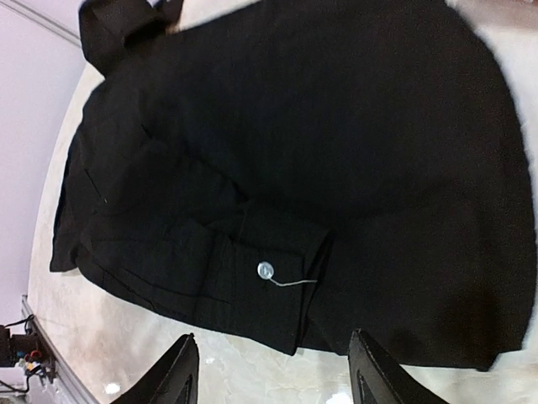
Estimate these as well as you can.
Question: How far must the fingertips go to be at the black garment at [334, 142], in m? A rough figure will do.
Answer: roughly 0.15 m

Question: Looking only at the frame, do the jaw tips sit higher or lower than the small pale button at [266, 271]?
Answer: lower

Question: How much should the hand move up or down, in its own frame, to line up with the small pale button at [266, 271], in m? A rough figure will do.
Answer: down: 0.03 m

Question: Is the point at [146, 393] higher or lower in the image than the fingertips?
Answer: lower

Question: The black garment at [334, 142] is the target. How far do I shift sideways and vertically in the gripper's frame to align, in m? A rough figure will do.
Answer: right: 0.05 m / up: 0.04 m

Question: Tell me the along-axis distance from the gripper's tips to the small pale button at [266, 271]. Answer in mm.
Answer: roughly 87 mm

